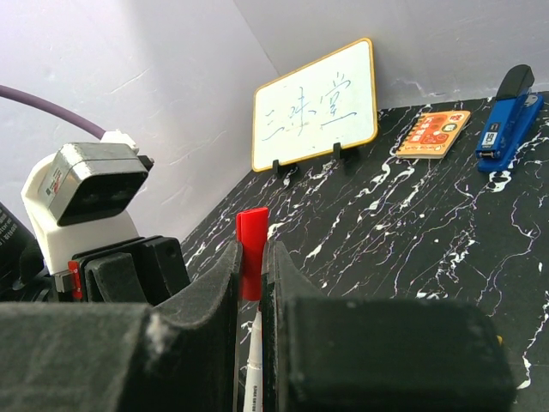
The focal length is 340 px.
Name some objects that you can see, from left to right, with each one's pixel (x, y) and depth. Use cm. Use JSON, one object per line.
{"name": "small whiteboard", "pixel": [301, 114], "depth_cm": 70.0}
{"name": "orange spiral notebook", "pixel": [433, 134], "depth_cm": 52.0}
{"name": "blue stapler", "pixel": [515, 108], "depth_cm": 41.8}

